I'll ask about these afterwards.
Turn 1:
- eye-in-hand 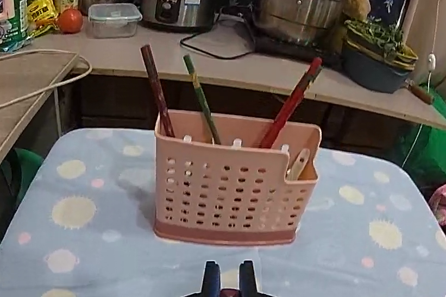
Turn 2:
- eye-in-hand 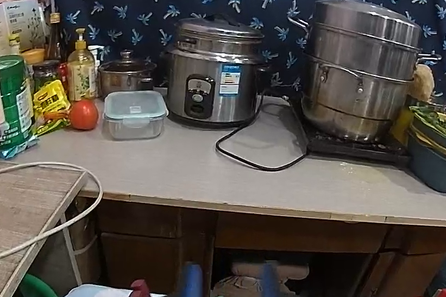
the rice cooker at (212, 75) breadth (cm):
23.9
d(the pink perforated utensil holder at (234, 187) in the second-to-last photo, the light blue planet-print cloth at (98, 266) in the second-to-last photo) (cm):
18.1
